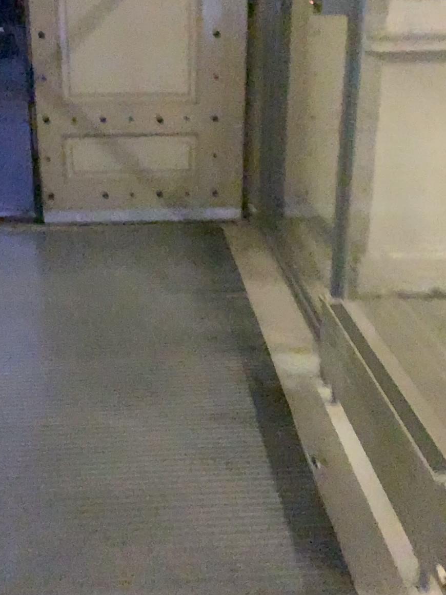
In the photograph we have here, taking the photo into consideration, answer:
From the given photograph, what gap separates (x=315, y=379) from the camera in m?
3.27

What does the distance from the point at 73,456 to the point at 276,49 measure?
3054 mm

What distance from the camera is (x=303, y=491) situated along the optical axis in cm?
261

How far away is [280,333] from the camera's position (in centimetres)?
363

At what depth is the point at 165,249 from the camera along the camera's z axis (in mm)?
4629

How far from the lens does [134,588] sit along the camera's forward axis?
220cm

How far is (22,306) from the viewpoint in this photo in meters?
3.87

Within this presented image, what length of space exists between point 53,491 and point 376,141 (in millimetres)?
2413

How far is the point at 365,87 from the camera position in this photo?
3.94 meters

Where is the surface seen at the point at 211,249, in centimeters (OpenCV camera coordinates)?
(-7, -27, 463)

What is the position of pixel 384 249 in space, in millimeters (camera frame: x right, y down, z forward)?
(832, -251, 4276)

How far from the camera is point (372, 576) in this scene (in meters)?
2.28

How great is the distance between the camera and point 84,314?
380cm

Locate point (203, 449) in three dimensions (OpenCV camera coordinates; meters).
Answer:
(-0.07, 0.52, 2.82)
